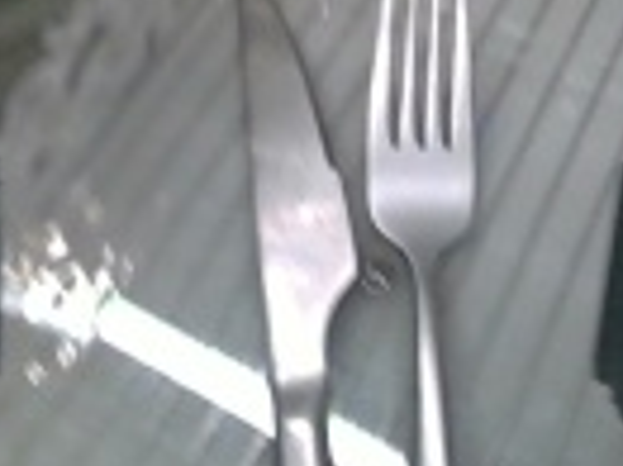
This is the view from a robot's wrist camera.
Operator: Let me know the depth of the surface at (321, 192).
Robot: roughly 23.2 centimetres
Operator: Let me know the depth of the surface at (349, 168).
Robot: roughly 24.0 centimetres
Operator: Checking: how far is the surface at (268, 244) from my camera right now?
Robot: roughly 22.5 centimetres
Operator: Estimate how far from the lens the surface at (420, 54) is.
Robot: roughly 25.5 centimetres
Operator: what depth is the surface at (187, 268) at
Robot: roughly 22.5 centimetres
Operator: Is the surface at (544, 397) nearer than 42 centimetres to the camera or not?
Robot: yes
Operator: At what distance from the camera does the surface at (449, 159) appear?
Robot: roughly 23.8 centimetres
